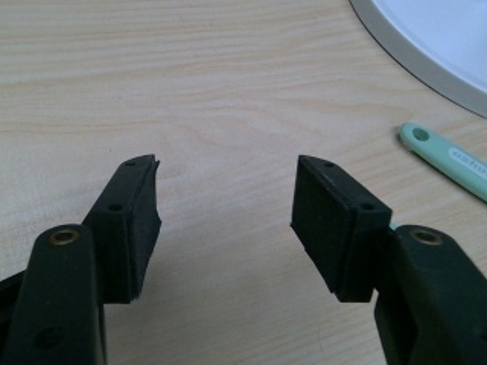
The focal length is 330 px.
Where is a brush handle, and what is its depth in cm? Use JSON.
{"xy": [486, 183], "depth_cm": 14.8}
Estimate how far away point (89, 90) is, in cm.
14.9
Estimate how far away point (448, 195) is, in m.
0.15
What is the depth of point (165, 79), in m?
0.16
